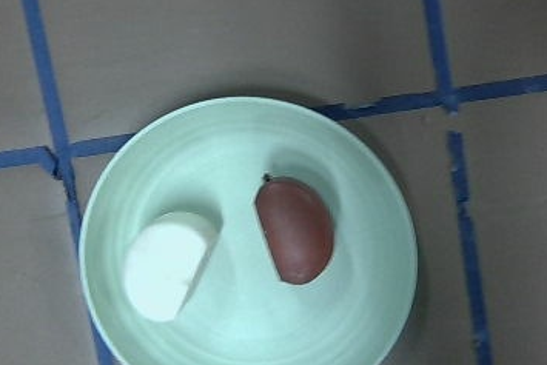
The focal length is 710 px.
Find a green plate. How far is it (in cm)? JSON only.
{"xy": [256, 348], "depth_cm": 45.5}
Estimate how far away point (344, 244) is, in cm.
44.5
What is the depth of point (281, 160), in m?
0.44
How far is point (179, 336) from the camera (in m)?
0.45
